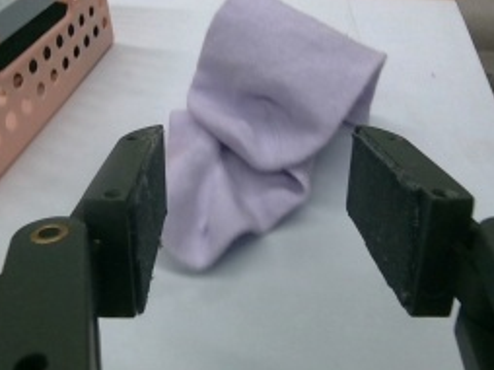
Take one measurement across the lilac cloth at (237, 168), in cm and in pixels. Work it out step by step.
Real size: about 13.1 cm
Endpoints: (186, 269), (315, 20)
Apparent size = sqrt((315 - 186)^2 + (269 - 20)^2) = 280 px
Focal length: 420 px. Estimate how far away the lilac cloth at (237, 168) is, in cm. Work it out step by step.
Depth = focal length * real size / apparent size = 420 * 13.1 / 280 = 19.6 cm
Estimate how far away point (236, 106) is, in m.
0.211
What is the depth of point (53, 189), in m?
0.216
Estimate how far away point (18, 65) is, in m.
0.222
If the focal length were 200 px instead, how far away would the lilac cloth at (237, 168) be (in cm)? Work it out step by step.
Depth = focal length * real size / apparent size = 200 * 13.1 / 280 = 9.4 cm
